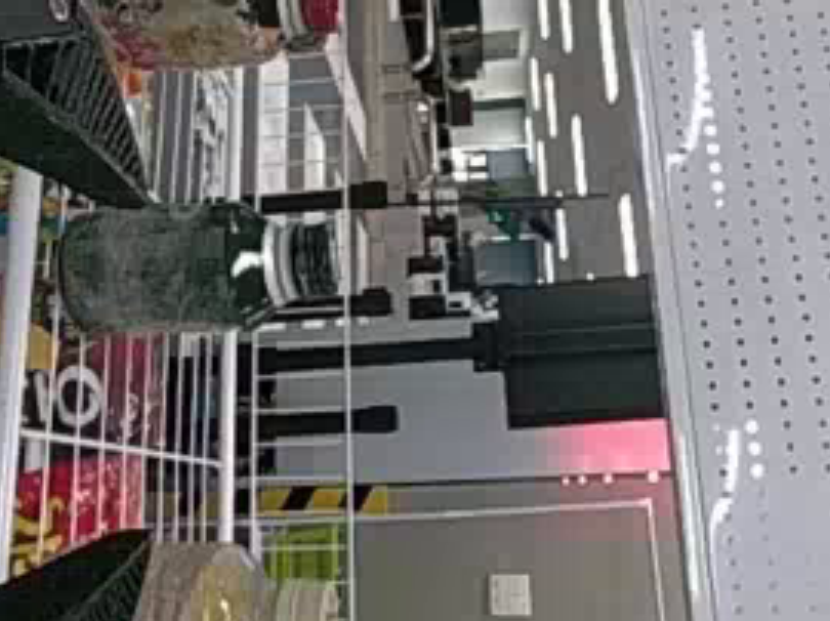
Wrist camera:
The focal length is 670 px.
- how wide the dark green bottle is? A rough figure will do. Write numbers in words.
- Six centimetres
- Along the viewing direction, how far away is the dark green bottle? A rough figure will do. Write numbers in words.
- Thirty-one centimetres
